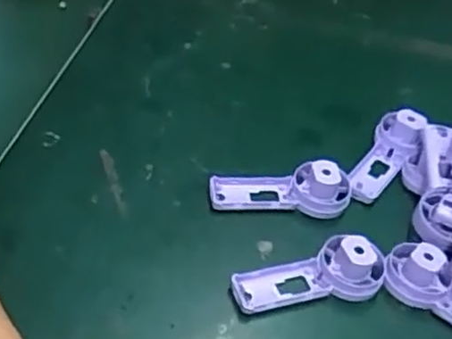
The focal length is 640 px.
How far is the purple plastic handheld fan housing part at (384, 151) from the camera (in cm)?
45.8
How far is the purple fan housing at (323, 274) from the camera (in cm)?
38.2
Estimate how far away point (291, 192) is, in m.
0.413
